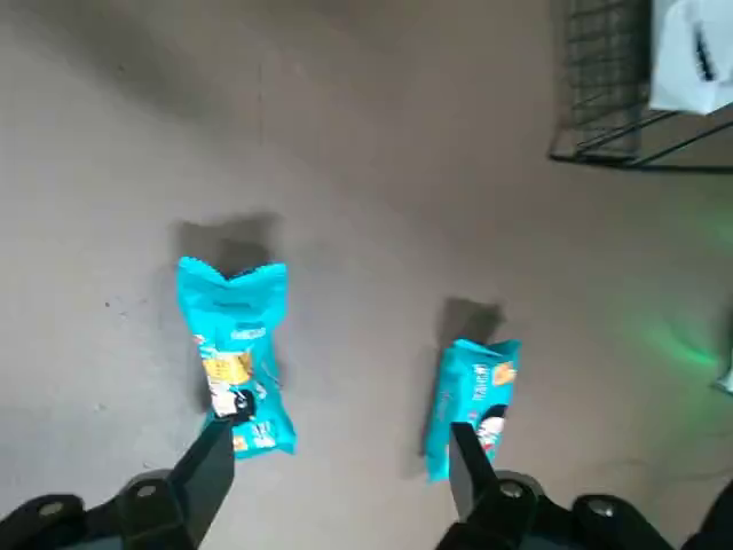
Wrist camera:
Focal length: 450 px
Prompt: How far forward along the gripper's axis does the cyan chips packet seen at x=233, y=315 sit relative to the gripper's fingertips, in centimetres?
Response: I'd say 6 centimetres.

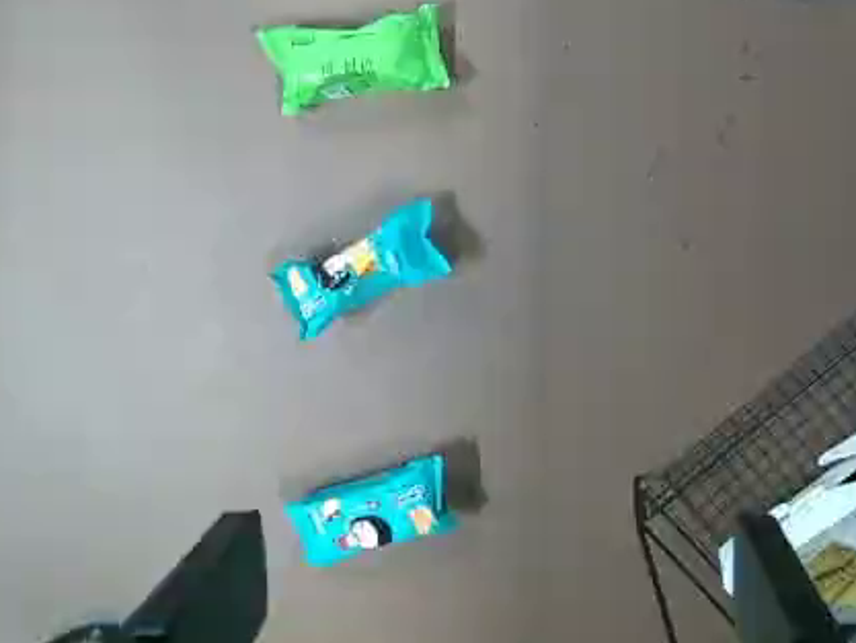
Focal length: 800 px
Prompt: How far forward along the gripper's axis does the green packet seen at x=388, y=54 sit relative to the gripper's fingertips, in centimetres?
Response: I'd say 39 centimetres.

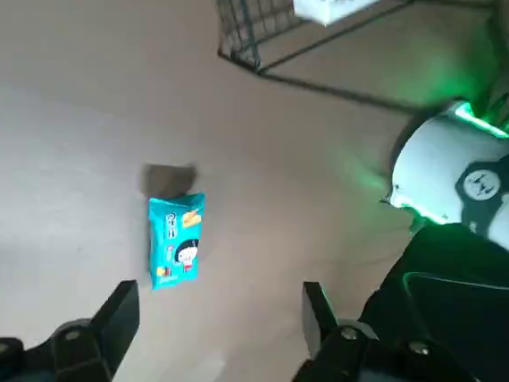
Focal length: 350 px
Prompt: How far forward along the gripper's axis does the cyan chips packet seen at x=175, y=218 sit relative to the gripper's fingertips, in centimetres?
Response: I'd say 17 centimetres.

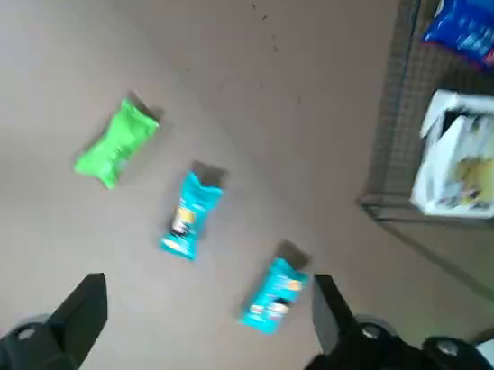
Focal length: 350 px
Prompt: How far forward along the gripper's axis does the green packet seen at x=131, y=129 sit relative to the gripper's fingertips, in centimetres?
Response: I'd say 33 centimetres.

